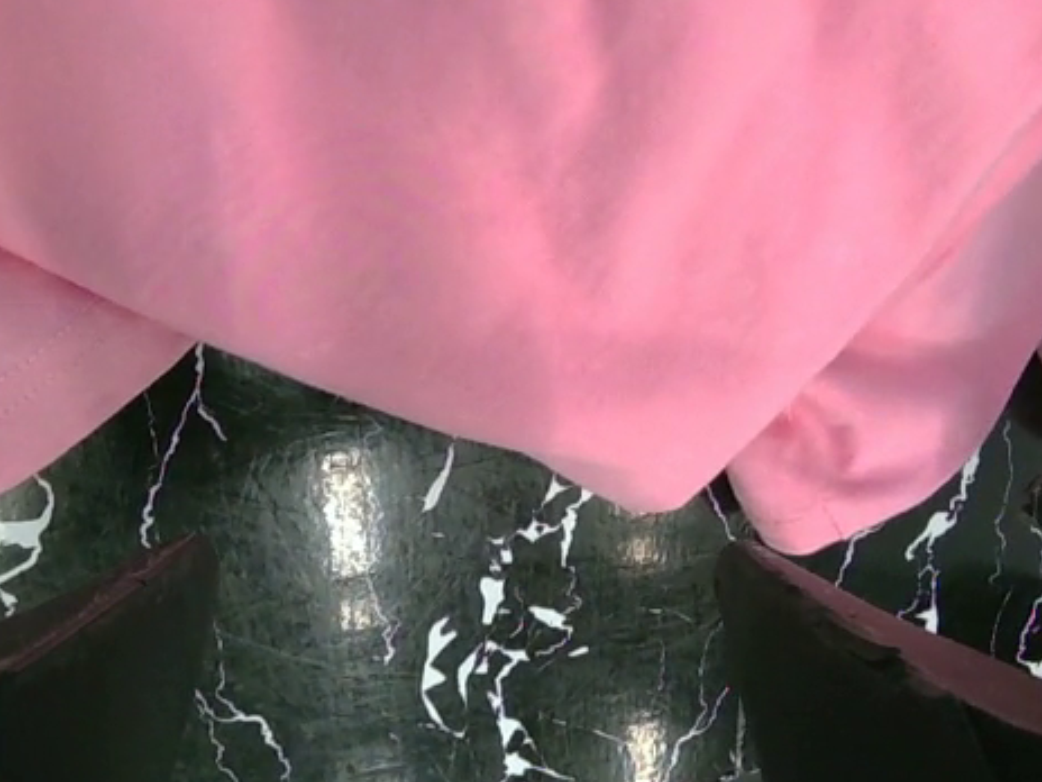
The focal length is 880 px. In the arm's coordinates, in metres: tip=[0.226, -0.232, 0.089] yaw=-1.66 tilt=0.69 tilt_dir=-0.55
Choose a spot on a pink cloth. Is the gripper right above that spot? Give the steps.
Pink cloth: at (645, 198)
Going straight down, the gripper lands at: (359, 454)
Gap right in the image ≈ 0.050 m
Gap up in the image ≈ 0.063 m
Image right, in the arm's axes = (cos(yaw), sin(yaw)) = (cos(-1.66), sin(-1.66)) = (-0.089, -0.996)
Image up, in the arm's axes = (-sin(yaw), cos(yaw)) = (0.996, -0.089)
Move = gap right · image right + gap up · image up = 0.050 · (-0.089, -0.996) + 0.063 · (0.996, -0.089) = (0.058, -0.055) m
Goal = tip + move = (0.226, -0.232) + (0.058, -0.055) = (0.284, -0.287) m
Length of the move = √(0.058² + (-0.055)²) = 0.080 m
Lined up (within 0.02 m)? 0.080 ≥ 0.02, so no
